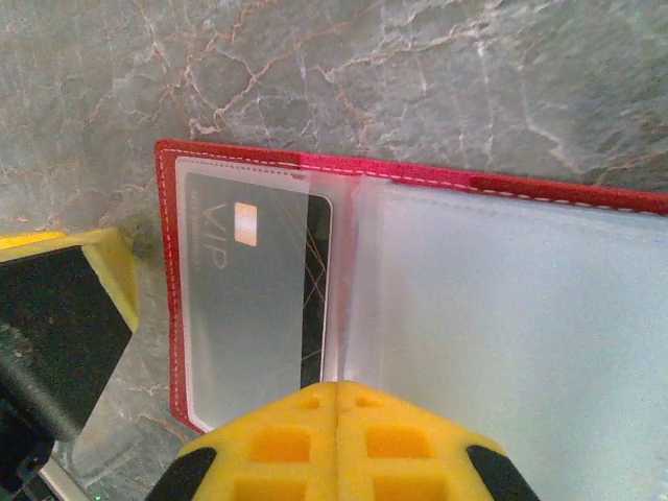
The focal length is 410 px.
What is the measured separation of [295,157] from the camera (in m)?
0.104

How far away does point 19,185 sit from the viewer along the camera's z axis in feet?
0.712

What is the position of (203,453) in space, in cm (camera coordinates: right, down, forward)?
(-2.1, 3.2, 6.2)

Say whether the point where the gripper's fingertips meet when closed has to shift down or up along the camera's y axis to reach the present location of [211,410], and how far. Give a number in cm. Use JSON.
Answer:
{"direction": "down", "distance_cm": 2.7}

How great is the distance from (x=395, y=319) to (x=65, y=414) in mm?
101

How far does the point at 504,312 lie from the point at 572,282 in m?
0.014

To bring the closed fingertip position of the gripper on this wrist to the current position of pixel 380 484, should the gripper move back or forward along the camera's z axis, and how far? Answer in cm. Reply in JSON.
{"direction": "back", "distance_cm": 3.6}

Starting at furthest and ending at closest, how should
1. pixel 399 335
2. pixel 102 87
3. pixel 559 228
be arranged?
1. pixel 102 87
2. pixel 399 335
3. pixel 559 228

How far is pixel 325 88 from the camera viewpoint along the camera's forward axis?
0.315 ft

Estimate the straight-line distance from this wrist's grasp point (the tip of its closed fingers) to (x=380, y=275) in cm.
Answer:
3.0

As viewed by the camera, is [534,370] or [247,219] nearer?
[534,370]

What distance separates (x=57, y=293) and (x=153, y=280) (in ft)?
0.145

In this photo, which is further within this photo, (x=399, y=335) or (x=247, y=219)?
(x=247, y=219)

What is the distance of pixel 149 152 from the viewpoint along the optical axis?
14.2 cm

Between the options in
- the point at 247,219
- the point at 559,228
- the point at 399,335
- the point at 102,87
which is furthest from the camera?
the point at 102,87

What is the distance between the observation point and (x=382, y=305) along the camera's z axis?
0.321 ft

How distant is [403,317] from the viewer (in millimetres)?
95

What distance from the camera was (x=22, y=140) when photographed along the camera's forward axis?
0.202 metres

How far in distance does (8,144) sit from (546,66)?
25.4cm

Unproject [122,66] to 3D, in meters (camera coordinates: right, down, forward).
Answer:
(-0.075, -0.063, 0.140)

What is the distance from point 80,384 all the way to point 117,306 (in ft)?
0.083

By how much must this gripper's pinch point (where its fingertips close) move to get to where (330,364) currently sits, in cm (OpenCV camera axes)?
(-0.3, -0.3, 1.9)

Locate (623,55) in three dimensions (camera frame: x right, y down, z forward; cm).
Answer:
(4.5, -3.0, 6.4)

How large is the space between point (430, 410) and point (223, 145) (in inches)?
3.58

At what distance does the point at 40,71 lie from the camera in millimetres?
175

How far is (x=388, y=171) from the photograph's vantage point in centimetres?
9.0
